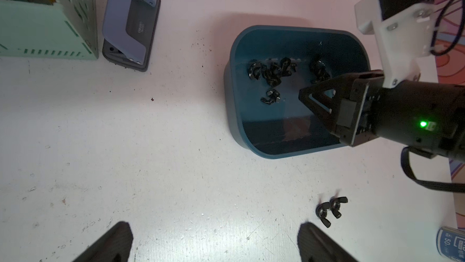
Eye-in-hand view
Q: I need to center on the dark teal storage box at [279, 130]. Shift left or right?
A: Right
Q: I need the approach-axis distance from the fingertips to the dark teal storage box.
A: 8 inches
